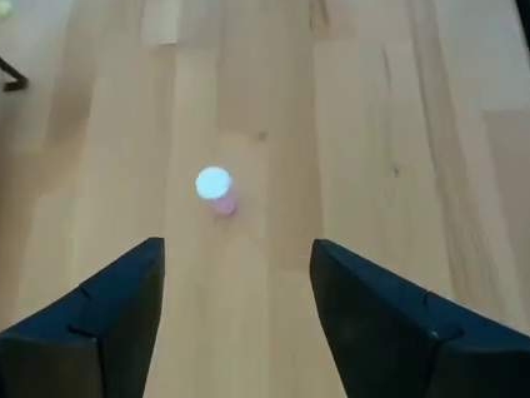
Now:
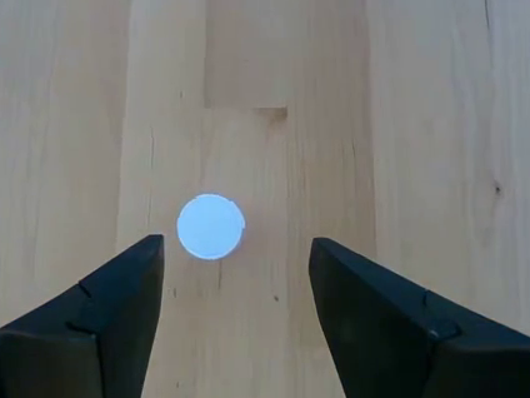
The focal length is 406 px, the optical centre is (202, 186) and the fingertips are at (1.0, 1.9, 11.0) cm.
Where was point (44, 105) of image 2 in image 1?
[124, 138]
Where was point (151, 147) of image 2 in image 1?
[186, 158]
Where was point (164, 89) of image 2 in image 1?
[194, 124]
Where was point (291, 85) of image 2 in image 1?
[270, 119]
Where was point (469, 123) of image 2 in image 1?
[377, 134]
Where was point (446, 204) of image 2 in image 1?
[364, 183]
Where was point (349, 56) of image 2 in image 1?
[304, 100]
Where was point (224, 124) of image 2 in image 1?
[229, 143]
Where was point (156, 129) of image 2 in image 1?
[189, 147]
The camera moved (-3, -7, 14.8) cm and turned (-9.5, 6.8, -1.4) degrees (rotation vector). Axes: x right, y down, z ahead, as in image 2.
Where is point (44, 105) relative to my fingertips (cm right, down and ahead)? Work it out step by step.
In image 1: (124, 138)
Lens distortion: small
Without the rotation = (124, 138) rotated by (9.5, -6.8, 1.4) degrees = (71, 62)
Shift in y = 62 − 105 = -43 px
Pixels from centre = 62 − 186 = -124 px
Depth = (focal length × move down − pixels from centre × move ahead) / shift = (406 × (-7) − (-124) × 14.8) / (-43) = (-2842 − (-1835.2)) / (-43) = -1006.8 / (-43) = 23.4 cm
Right of the camera = (x − centre x) × depth / focal length = (44 − 202) × 23.4 / 406 = -9.1 cm
Down from the camera = (y − centre y) × depth / focal length = (105 − 186) × 23.4 / 406 = -4.7 cm
Offset = (right, down, depth) − fingertips = (-9.1, -4.7, 23.4) − (1.0, 1.9, 11.0) = (-10.1, -6.6, 12.4) cm
Would the fingertips close on that exact spot? no
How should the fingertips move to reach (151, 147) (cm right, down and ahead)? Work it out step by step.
In image 1: (186, 158)
Lens distortion: small
Without the rotation = (186, 158) rotated by (9.5, -6.8, 1.4) degrees = (138, 87)
Shift in y = 87 − 147 = -60 px
Pixels from centre = 87 − 186 = -99 px
Depth = (focal length × move down − pixels from centre × move ahead) / shift = (406 × (-7) − (-99) × 14.8) / (-60) = (-2842 − (-1465.2)) / (-60) = -1376.8 / (-60) = 22.9 cm
Right of the camera = (x − centre x) × depth / focal length = (151 − 202) × 22.9 / 406 = -2.9 cm
Down from the camera = (y − centre y) × depth / focal length = (147 − 186) × 22.9 / 406 = -2.2 cm
Offset = (right, down, depth) − fingertips = (-2.9, -2.2, 22.9) − (1.0, 1.9, 11.0) = (-3.9, -4.1, 11.9) cm
Would the fingertips close on that exact spot? no
